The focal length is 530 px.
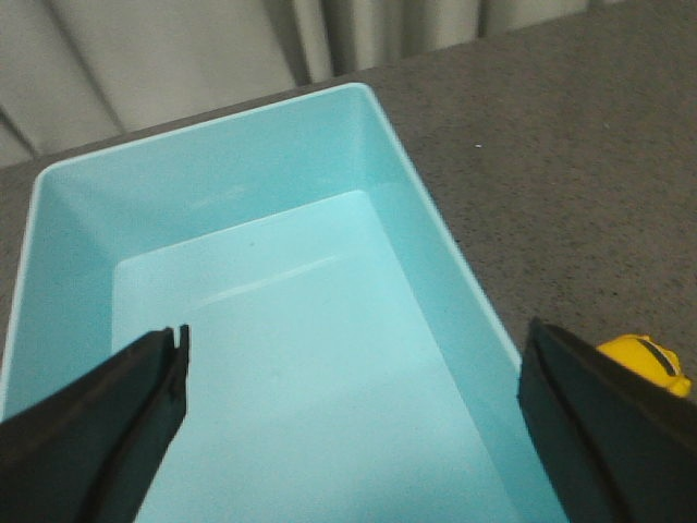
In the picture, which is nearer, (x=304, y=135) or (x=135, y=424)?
(x=135, y=424)

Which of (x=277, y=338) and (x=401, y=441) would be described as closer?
(x=401, y=441)

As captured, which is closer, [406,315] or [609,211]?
[406,315]

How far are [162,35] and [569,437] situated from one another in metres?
0.521

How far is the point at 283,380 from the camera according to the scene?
0.352m

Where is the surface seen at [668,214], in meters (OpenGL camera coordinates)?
(0.240, 0.017, -0.406)

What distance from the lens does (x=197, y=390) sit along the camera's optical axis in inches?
14.00

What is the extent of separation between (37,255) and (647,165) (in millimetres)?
454

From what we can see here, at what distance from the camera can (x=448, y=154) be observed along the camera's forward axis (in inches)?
18.98

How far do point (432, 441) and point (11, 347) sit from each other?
234 mm

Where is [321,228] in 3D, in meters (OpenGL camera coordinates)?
(-0.023, 0.007, -0.438)

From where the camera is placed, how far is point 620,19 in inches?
23.34

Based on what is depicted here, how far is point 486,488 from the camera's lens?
0.966 ft

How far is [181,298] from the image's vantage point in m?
0.409

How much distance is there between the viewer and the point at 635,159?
44.8 centimetres

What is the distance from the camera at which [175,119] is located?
1.855 ft

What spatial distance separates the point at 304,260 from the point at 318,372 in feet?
0.316
